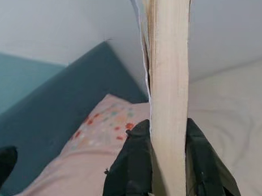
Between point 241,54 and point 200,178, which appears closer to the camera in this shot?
point 200,178

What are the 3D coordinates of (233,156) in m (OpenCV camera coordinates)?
(0.278, 0.159, 0.610)

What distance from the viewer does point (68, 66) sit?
1.049 m

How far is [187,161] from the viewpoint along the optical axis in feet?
0.254

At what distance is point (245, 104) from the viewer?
76.8cm

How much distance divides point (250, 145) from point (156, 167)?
0.619 meters

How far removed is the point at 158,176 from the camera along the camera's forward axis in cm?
7.9

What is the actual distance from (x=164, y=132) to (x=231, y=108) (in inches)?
30.81

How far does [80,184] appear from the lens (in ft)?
2.323

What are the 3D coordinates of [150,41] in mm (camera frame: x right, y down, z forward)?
(9, -25, 103)

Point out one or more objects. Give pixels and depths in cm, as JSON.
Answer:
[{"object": "page block", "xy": [169, 80], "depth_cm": 9.3}, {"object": "teal headboard", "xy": [55, 97], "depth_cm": 96.4}]

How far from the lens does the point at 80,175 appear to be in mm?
733

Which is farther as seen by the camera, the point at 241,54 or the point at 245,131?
the point at 241,54

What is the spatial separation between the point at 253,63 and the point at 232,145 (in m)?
0.459

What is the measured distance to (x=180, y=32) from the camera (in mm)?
99

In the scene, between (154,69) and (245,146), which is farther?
(245,146)

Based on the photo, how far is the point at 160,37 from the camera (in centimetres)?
10.0

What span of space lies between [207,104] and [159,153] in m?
0.855
